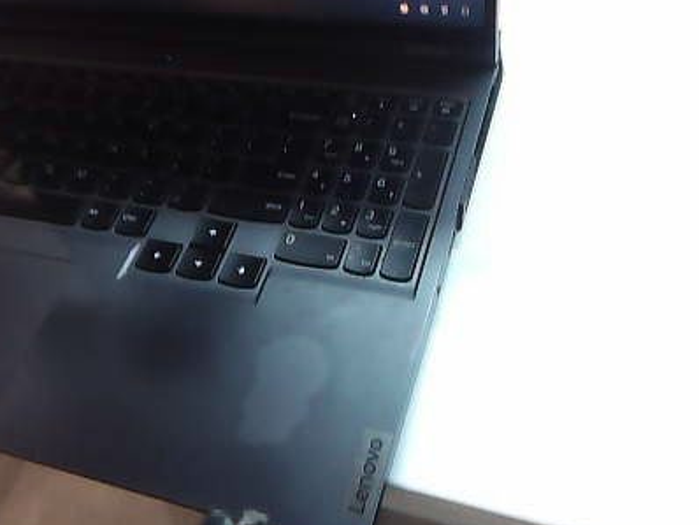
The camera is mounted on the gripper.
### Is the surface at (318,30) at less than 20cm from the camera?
No.

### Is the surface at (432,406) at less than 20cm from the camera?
No.

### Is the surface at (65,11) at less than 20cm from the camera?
No.

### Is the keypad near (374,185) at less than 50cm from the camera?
Yes.

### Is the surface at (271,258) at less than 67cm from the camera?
Yes.

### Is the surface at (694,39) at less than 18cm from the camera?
No.

